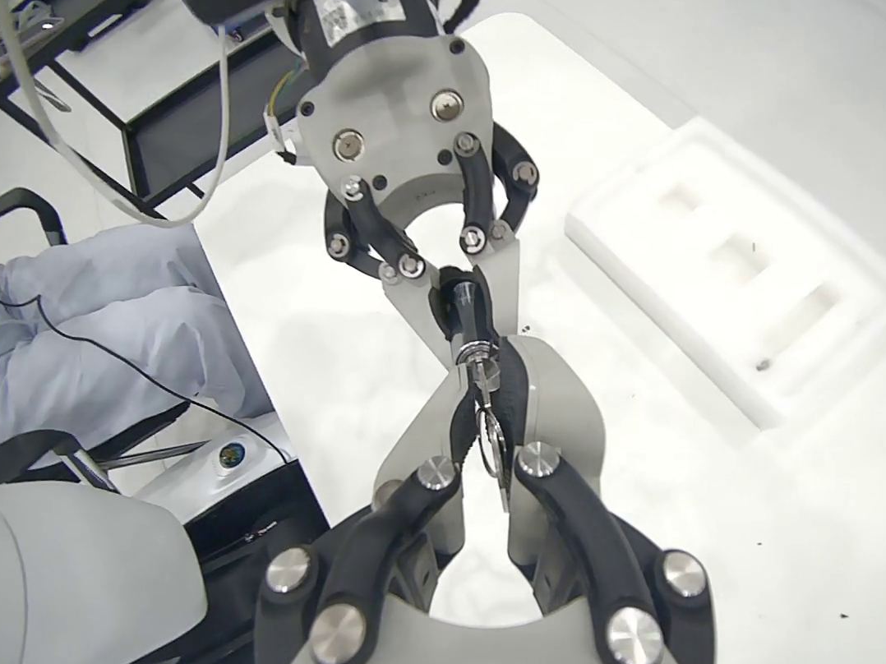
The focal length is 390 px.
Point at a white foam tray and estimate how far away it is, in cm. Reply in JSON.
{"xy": [772, 295], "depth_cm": 39.2}
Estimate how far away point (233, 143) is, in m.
0.904
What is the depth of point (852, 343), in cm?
36.3
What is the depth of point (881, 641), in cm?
31.3
